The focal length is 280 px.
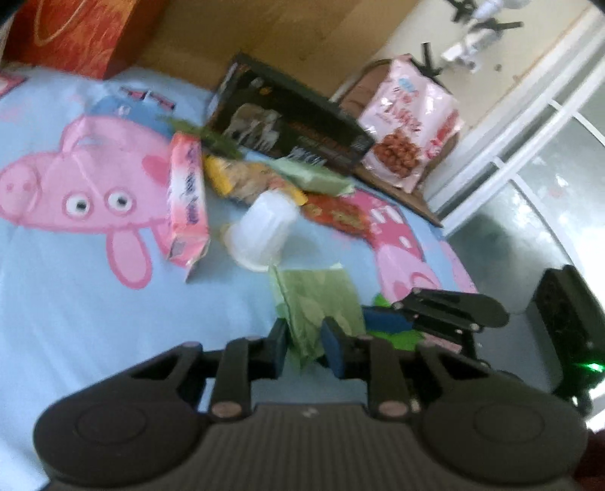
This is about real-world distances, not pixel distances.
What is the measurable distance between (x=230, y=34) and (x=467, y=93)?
1.805 feet

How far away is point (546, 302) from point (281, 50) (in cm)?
47.8

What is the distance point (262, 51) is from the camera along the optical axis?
0.355m

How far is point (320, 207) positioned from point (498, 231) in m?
0.540

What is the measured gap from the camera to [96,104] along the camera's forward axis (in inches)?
6.99

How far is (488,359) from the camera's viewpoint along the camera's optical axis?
5.84 inches

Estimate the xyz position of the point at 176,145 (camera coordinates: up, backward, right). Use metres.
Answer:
(0.087, -0.186, -0.102)

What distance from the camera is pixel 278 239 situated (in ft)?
0.586

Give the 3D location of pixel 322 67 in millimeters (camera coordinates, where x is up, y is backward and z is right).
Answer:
(335, -406, 23)

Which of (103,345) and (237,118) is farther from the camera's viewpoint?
(237,118)

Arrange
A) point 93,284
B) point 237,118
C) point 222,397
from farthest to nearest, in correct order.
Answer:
point 237,118 → point 93,284 → point 222,397

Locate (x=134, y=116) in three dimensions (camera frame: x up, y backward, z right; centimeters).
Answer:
(13.5, -20.3, -16.6)

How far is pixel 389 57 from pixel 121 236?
1.755ft

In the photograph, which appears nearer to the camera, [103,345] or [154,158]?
[103,345]

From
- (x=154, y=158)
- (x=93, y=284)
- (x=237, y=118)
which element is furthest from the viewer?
(x=237, y=118)

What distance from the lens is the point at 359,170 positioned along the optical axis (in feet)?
1.532

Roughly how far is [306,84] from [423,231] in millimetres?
344

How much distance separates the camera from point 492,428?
4.2cm

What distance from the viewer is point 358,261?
276 mm

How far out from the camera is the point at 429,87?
435 mm

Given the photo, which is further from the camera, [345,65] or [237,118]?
[345,65]

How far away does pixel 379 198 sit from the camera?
17.64 inches

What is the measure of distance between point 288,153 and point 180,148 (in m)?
0.148
